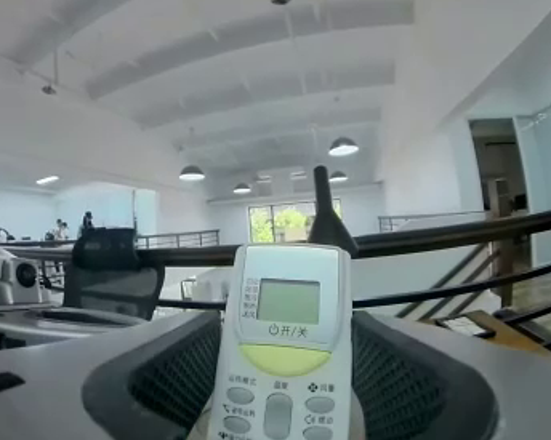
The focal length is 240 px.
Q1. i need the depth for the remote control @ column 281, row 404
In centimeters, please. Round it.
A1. 8cm

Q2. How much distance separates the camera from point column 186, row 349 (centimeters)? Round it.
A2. 8cm

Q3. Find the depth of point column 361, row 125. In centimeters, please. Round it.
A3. 493cm

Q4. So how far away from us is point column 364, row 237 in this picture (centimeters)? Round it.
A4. 81cm

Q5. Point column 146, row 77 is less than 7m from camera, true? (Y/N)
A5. Y

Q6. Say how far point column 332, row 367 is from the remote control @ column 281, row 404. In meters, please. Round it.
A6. 0.02m

